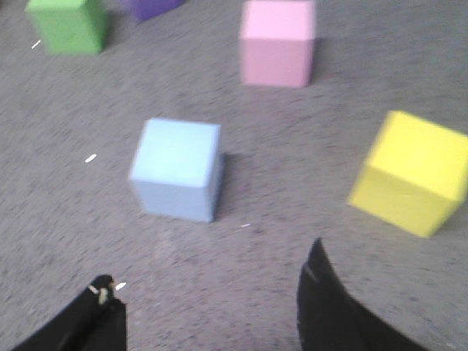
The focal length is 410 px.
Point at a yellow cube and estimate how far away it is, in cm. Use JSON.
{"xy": [414, 173], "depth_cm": 28.8}
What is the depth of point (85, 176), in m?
0.38
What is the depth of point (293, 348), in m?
0.29
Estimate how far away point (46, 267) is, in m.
0.34
